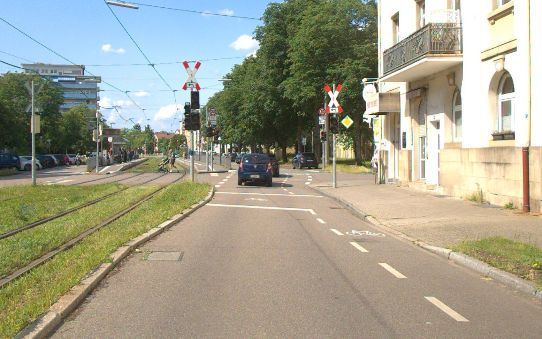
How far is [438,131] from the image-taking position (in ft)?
69.5

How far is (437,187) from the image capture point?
2028cm

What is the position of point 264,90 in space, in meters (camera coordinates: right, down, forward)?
(-0.67, -7.76, 57.85)

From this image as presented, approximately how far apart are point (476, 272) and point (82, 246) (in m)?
5.70

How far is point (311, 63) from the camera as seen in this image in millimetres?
45896

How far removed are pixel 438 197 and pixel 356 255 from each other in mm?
10171

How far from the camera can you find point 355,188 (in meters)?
23.4

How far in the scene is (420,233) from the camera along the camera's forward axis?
1153 centimetres

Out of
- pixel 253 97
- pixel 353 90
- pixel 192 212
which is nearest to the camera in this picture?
pixel 192 212

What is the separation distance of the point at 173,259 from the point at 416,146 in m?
16.8

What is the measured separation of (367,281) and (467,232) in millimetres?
4926

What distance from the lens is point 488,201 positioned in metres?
16.2

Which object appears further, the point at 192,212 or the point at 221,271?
the point at 192,212

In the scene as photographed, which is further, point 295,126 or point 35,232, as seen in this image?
point 295,126

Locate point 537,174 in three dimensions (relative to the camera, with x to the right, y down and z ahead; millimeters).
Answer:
(6448, 109, 13772)

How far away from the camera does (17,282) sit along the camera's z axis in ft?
20.3

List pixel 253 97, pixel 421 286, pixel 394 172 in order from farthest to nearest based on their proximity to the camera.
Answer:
1. pixel 253 97
2. pixel 394 172
3. pixel 421 286

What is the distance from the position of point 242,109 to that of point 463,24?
53191 millimetres

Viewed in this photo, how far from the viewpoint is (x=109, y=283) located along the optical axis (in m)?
6.34

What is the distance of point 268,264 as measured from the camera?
25.6 feet

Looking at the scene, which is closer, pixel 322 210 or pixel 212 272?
pixel 212 272

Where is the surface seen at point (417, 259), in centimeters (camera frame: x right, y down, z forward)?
(224, 132, 875)

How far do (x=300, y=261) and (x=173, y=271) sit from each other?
6.29ft
